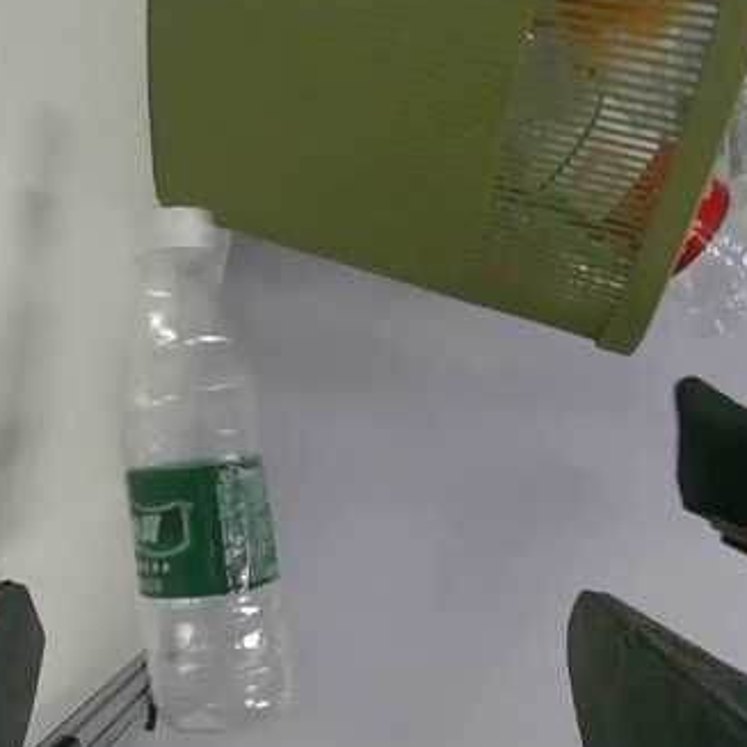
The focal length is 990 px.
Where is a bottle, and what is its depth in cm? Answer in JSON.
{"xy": [199, 496], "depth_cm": 41.6}
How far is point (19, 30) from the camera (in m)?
0.402
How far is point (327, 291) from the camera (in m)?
0.832
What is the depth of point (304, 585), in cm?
88.5
